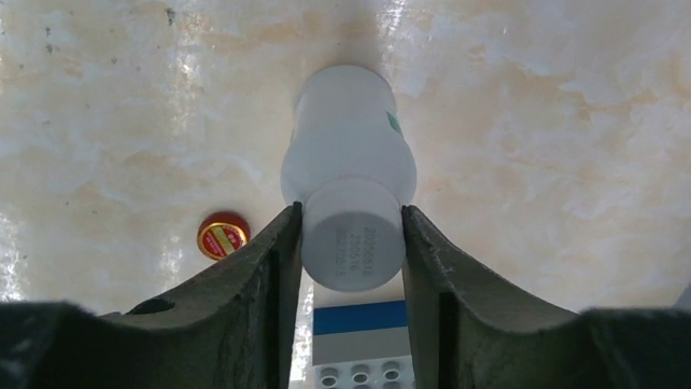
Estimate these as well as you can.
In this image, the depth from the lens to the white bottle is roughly 5.3 inches.
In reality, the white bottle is 1.7 inches wide.
